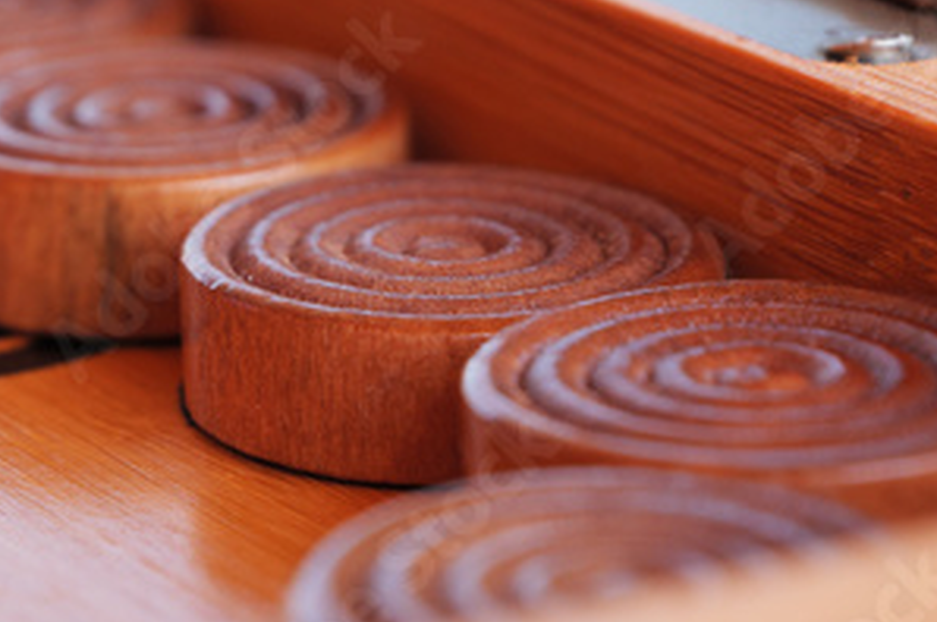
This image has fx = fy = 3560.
- The spot at 187,444 or the wooden game piece at 542,545, farther from camera?
- the spot at 187,444
- Would the spot at 209,315 be more than 480 millimetres from the camera in this shot? (yes/no)
- no
- Which object has the greater depth, the spot at 671,504 or the spot at 815,83?
- the spot at 815,83
- The wooden game piece at 542,545 and the spot at 815,83: distance?
- 45 millimetres
- What is the direct line distance between the spot at 209,315 and the spot at 671,504?
- 44 millimetres
